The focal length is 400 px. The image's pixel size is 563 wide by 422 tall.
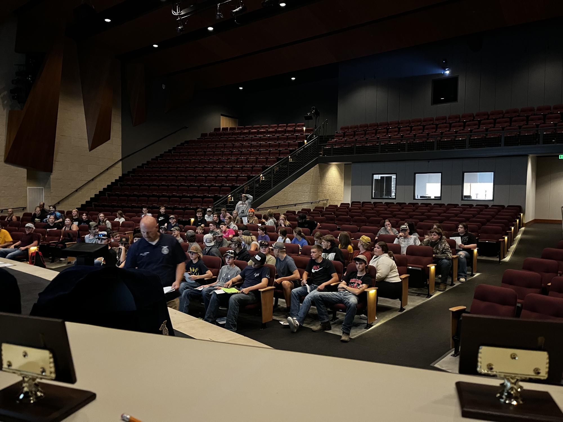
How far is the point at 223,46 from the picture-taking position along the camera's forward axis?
16.7 meters

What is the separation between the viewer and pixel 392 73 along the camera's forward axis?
64.4ft

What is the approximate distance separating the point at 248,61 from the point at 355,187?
25.3 feet

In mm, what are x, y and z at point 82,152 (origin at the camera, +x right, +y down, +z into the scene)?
(-8285, -2453, 16625)

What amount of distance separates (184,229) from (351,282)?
6898 mm

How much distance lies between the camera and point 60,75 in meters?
14.8

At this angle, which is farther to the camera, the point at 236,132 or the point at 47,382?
the point at 236,132

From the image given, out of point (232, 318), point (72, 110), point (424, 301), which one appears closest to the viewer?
point (232, 318)

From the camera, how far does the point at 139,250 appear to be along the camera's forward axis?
3773 millimetres

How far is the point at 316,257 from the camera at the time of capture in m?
5.57

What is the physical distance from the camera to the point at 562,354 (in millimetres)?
1195

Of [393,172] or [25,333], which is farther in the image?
[393,172]

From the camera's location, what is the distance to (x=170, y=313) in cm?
387

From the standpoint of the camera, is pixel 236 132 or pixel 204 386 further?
pixel 236 132

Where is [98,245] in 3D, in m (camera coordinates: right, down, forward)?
(-1.04, 0.20, 2.27)

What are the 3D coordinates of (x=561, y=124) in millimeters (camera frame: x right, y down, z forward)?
(9332, -2895, 13273)

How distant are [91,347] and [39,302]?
316 mm

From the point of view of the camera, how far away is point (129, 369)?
1.41m

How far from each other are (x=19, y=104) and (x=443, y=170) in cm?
1595

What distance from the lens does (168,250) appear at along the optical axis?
373cm

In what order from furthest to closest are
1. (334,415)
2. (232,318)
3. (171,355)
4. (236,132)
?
(236,132) > (232,318) > (171,355) > (334,415)

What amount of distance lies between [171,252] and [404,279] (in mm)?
3506

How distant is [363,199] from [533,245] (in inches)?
304
